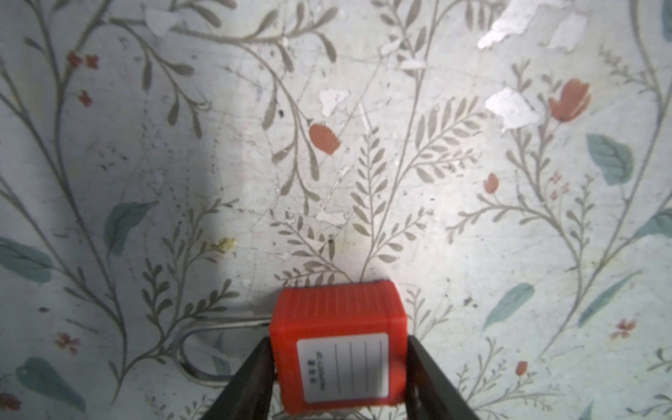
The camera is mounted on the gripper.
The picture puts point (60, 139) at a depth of 3.1in.
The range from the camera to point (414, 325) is 4.1in.
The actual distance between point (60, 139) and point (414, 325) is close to 5.6in.
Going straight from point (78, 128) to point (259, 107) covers 2.3in.
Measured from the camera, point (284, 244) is 3.6in away.
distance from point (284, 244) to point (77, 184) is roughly 2.9in
